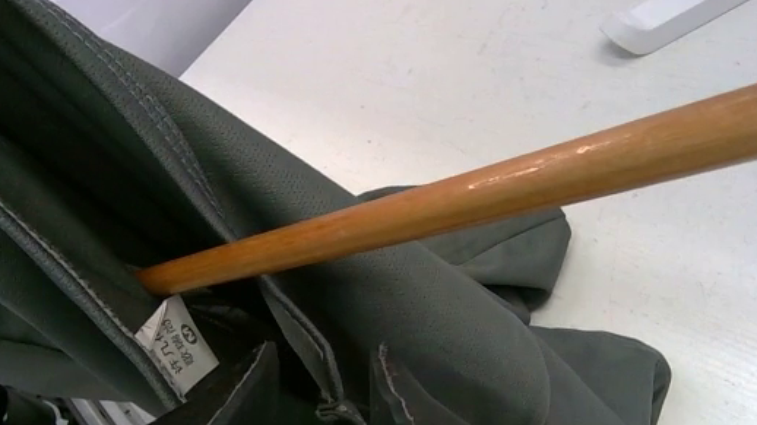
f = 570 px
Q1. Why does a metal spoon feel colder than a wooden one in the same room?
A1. Metal conducts heat away from your hand faster than wood does.

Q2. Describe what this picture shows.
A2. A smooth wooden rod reaches into folds of dark grey-green fabric with a white tag, all on a white surface with part of a white object at the top right.

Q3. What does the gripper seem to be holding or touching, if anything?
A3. The dark gripper-like shapes at the bottom edge are hard to tell from the fabric, so it isn't clear whether anything is being held.

Q4. Determine the physical width of the label at (174, 343).
A4. Approx. 21 mm

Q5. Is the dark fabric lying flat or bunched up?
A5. The dark fabric is bunched up in loose folds.

Q6. How far from the camera would you say the label at (174, 343) is?
A6. Approx. 144 mm

